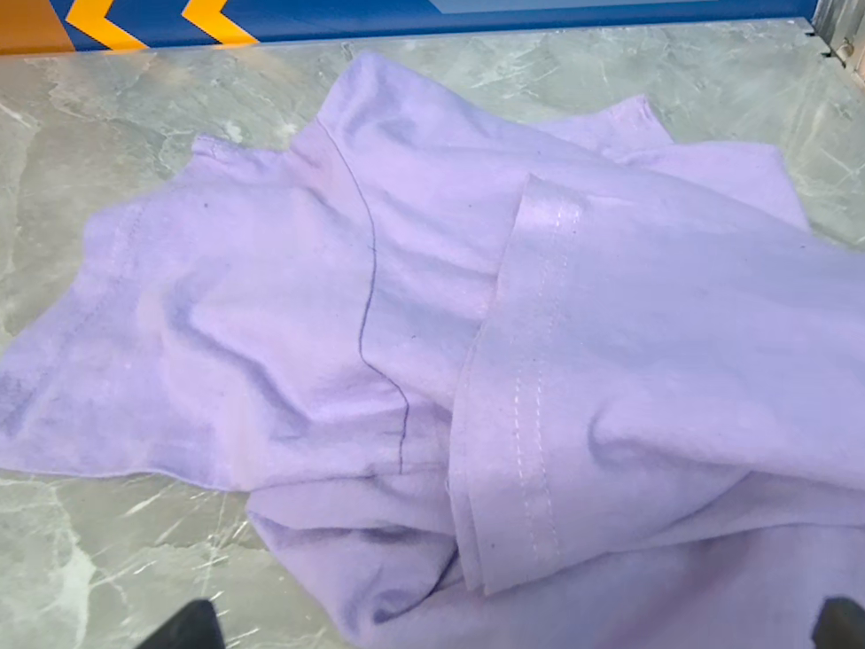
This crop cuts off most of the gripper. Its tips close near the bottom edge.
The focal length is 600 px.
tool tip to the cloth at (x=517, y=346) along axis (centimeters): 9.5
